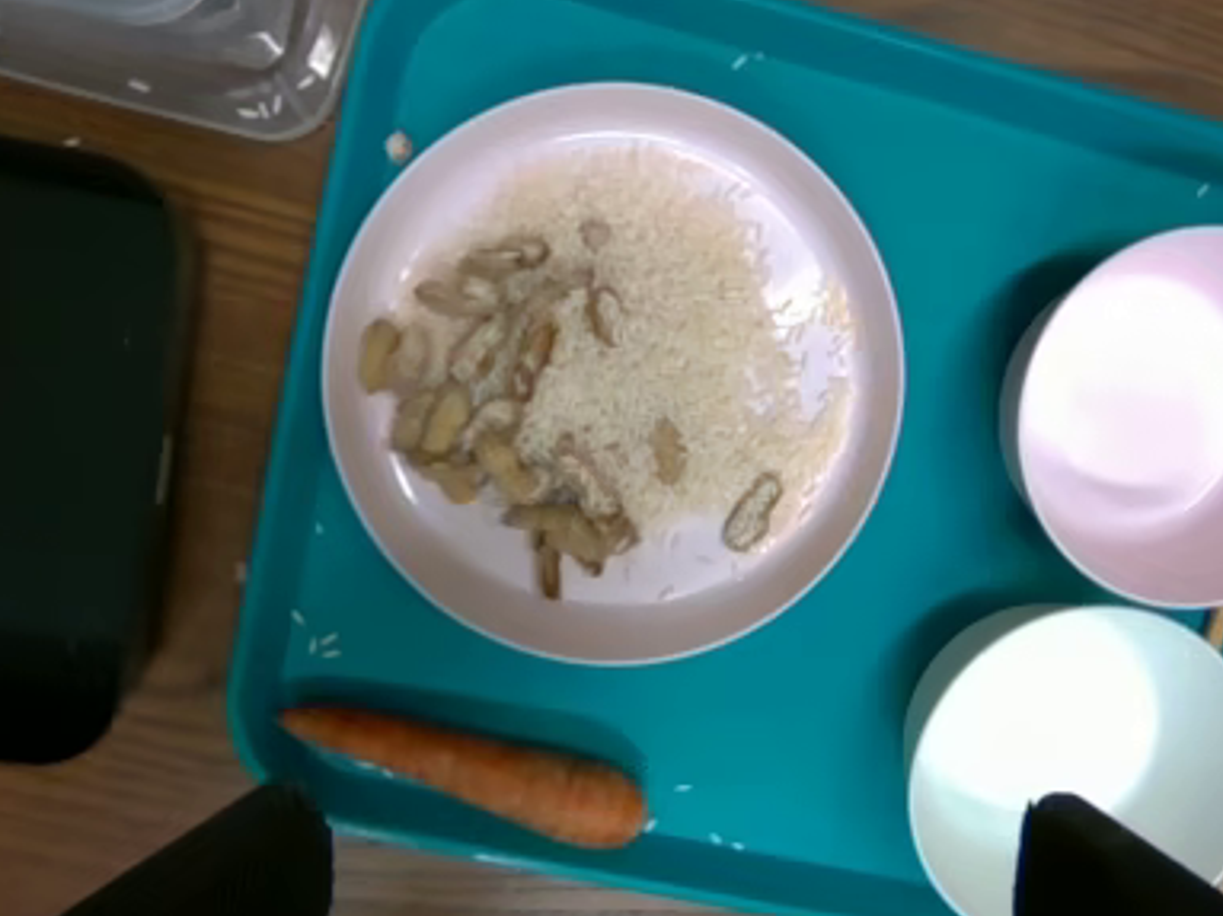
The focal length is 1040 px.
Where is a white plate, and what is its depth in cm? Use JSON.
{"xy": [684, 595], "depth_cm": 36.0}
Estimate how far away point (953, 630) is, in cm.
37.6
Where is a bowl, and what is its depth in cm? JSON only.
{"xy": [1195, 384], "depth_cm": 36.2}
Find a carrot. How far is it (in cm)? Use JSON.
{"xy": [550, 789], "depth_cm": 34.7}
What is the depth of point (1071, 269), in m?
0.36
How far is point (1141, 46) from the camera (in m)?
0.35
